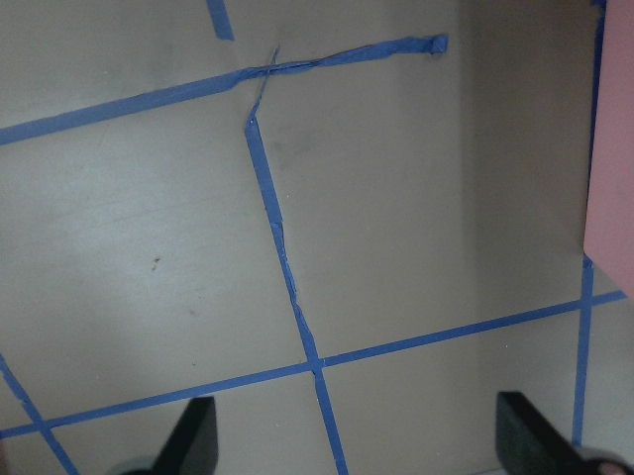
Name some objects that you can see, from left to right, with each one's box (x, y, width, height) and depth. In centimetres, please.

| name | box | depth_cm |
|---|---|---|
| blue tape | [0, 36, 448, 109] | 29.0 |
| blue tape | [0, 354, 79, 121] | 37.5 |
| blue tape | [0, 425, 38, 15] | 39.4 |
| blue tape | [245, 74, 104, 401] | 30.5 |
| blue tape | [572, 256, 21, 190] | 40.4 |
| pink box | [584, 0, 50, 297] | 32.0 |
| blue tape | [587, 1, 19, 182] | 29.6 |
| blue tape | [592, 291, 35, 15] | 38.4 |

